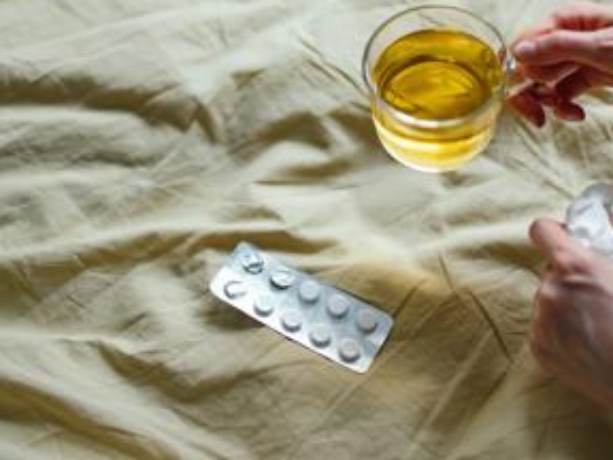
Q: How long would a straight line from the clear glass cup at [435, 86] to the point at [405, 326] be (mm)?
A: ~148 millimeters.
Q: the depth at the clear glass cup at [435, 86] (mm)?
A: ~934 millimeters.
Q: Give me the depth of the blister pack of pills at [303, 307]. Use mm.
A: ~871 millimeters.
Q: Find the depth of the point at [179, 158]. Use mm.
A: ~920 millimeters.
Q: How far away does the point at [405, 326] sit from the point where this was shot (mm)?
A: ~870 millimeters.
